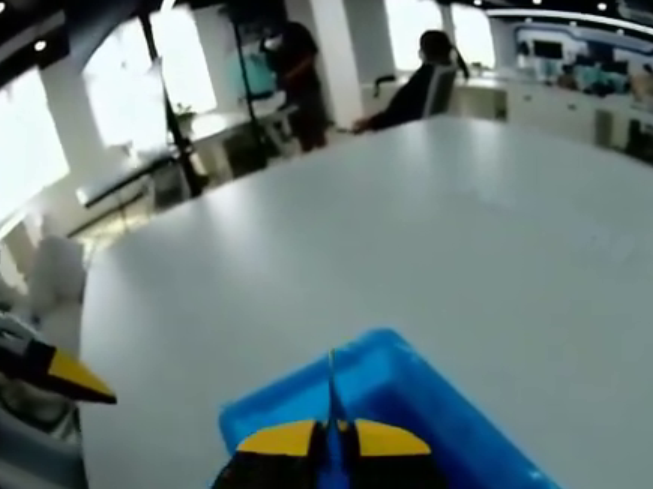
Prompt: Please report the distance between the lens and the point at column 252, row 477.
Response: 0.060 meters.

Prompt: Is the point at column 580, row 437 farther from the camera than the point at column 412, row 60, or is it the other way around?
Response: The point at column 412, row 60.

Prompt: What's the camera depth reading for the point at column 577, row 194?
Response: 0.427 meters.

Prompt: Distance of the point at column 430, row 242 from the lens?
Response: 0.377 meters.

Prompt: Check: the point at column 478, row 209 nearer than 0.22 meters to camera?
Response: No.

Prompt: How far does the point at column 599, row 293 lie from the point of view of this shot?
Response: 0.242 meters.

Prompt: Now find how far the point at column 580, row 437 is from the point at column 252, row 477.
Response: 0.224 meters.

